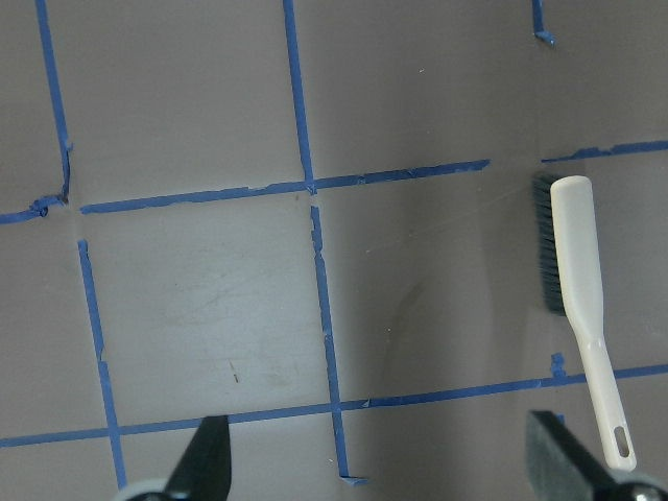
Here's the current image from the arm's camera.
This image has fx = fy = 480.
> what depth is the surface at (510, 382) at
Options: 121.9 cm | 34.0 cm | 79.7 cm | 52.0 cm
52.0 cm
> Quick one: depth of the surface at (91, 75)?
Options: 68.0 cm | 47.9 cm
47.9 cm
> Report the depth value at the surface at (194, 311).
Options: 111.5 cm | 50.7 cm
50.7 cm
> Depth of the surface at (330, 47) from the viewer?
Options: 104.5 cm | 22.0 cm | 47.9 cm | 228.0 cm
47.9 cm
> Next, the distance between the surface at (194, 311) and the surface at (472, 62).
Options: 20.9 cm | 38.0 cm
38.0 cm
